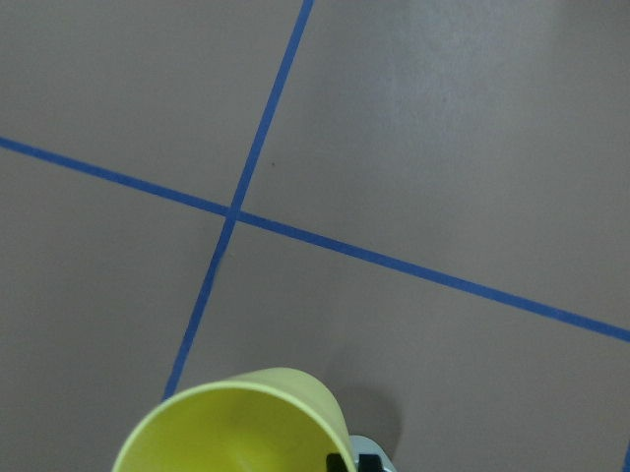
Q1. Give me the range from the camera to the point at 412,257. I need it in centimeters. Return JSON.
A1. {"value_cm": 41.8}

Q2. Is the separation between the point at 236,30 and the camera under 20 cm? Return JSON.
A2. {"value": false}

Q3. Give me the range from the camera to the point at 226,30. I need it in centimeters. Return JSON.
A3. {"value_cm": 44.6}

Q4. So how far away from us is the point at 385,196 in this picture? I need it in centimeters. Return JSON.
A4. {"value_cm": 42.4}

